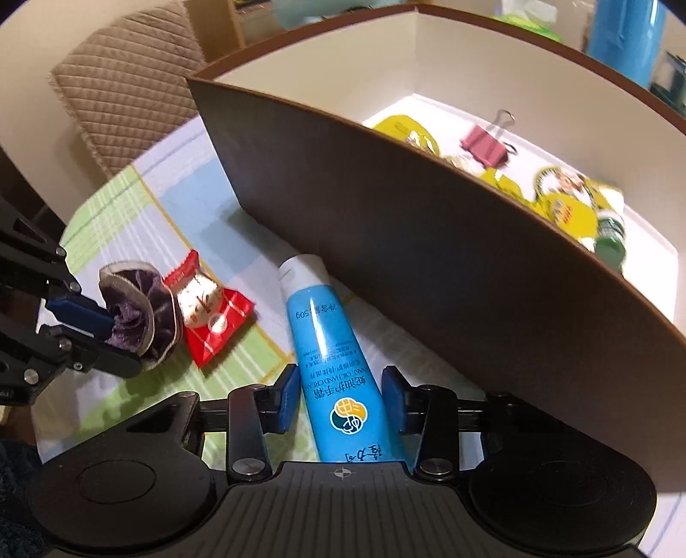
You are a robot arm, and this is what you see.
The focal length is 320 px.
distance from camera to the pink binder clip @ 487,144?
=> About 23 centimetres.
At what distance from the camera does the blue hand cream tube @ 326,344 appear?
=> About 14 centimetres.
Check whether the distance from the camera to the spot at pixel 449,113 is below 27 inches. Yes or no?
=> Yes.
